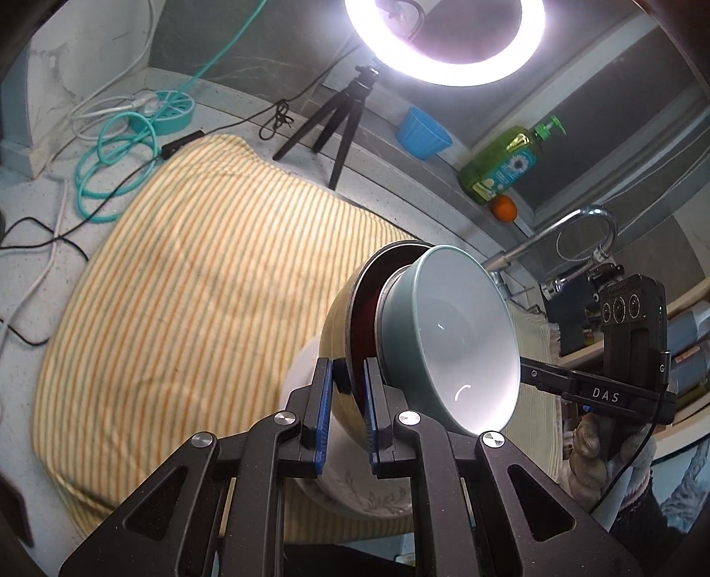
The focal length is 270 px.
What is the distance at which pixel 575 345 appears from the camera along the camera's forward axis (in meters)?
0.524

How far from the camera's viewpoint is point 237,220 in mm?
260

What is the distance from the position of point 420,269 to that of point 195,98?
0.490 metres

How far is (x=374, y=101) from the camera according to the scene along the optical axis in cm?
44.1

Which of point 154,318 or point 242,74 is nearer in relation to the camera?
point 154,318

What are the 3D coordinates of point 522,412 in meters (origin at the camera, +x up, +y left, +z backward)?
(-0.217, -0.316, -0.395)

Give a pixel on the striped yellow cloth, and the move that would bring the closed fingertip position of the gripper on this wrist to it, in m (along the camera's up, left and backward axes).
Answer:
(186, 275), offset (0.052, 0.145, -0.079)

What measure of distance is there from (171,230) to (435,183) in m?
0.454

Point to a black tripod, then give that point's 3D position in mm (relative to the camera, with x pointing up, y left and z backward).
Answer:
(337,119), at (257, 20, -342)

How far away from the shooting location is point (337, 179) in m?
0.392

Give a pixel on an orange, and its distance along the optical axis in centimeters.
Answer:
[503, 208], 52.8 centimeters

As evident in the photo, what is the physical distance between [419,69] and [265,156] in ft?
0.842

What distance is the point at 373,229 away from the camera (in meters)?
0.371

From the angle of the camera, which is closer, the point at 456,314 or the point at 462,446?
the point at 462,446

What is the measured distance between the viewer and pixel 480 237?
56.9cm

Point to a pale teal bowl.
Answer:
(461, 337)

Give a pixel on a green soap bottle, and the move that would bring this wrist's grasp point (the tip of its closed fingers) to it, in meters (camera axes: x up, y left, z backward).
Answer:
[506,164], offset (0.287, -0.300, -0.290)

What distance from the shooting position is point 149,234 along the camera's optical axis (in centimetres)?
20.0

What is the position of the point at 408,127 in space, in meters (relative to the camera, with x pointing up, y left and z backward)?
(0.298, -0.103, -0.412)

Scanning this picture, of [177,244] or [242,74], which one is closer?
[177,244]

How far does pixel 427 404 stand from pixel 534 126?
0.629 m

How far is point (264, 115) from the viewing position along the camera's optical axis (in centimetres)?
37.6

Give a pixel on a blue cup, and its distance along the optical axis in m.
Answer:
(422,132), 0.400 m
